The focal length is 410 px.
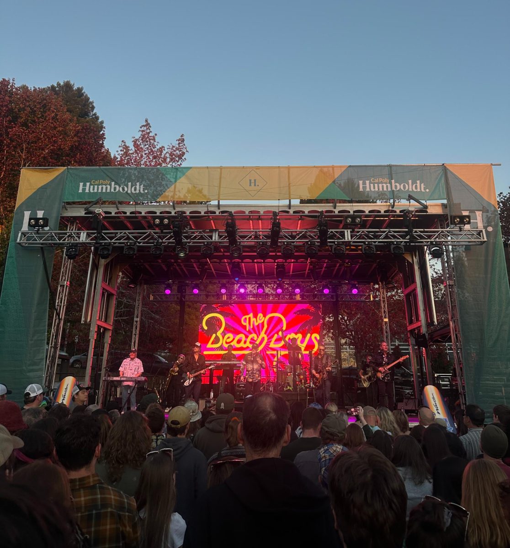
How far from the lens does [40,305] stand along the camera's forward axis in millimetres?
11875

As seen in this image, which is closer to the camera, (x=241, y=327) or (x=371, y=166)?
(x=371, y=166)

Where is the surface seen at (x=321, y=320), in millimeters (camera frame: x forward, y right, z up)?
(17625, 2867, -2006)

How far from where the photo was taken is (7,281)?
11.9 metres

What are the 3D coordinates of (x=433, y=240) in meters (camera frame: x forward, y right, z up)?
(11.61, 5.03, 0.95)

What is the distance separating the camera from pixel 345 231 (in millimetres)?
11977

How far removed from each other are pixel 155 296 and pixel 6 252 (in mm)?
6141

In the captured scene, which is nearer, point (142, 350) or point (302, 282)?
point (302, 282)

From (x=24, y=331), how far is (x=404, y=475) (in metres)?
11.3

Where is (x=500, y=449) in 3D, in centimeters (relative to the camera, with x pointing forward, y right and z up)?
(306, 182, -130)

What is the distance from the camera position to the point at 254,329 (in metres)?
17.5

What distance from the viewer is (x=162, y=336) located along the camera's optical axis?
78.8 feet

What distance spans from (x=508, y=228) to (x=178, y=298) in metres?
17.9

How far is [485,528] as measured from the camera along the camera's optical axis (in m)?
1.97

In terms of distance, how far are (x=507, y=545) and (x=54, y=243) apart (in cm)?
1240

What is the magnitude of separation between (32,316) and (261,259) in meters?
7.96

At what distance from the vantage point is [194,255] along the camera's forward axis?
48.9 ft

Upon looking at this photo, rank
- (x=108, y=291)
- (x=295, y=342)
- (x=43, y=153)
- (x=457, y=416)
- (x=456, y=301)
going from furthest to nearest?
(x=43, y=153), (x=295, y=342), (x=108, y=291), (x=456, y=301), (x=457, y=416)

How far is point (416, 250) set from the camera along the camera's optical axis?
13.5 m

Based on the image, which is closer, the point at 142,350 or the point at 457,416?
the point at 457,416

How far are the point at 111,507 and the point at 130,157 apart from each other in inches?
1005

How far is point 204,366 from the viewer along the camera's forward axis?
43.3 feet

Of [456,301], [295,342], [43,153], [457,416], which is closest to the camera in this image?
[457,416]
